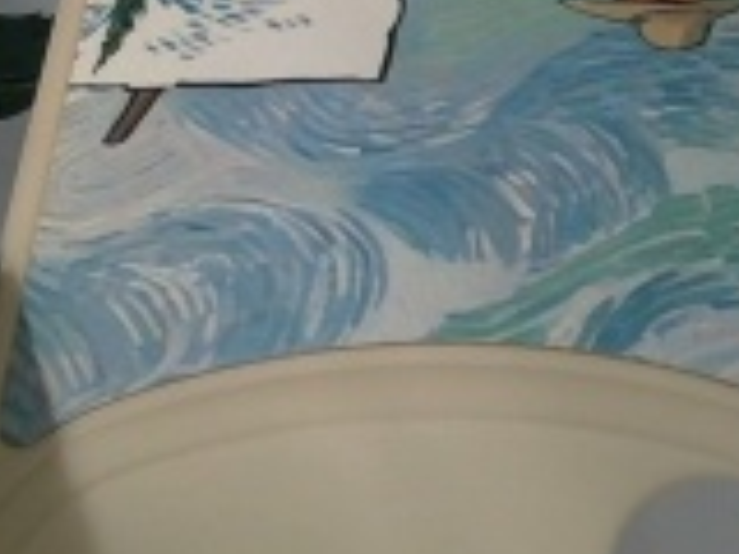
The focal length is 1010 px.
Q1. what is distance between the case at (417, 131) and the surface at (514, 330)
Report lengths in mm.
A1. 21

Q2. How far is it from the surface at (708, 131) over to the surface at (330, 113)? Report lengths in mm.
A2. 33

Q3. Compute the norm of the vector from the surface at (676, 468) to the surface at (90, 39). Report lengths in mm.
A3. 67

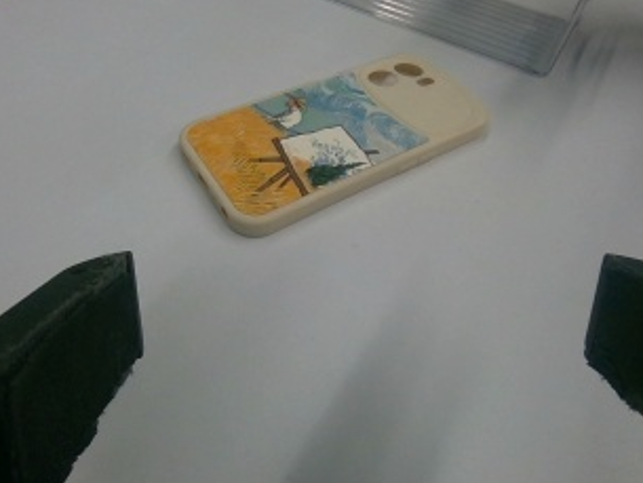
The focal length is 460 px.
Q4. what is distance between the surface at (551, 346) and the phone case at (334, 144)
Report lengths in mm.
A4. 142

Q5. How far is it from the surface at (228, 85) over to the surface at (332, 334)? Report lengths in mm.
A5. 177

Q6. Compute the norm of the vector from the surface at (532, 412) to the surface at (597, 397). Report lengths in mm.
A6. 30

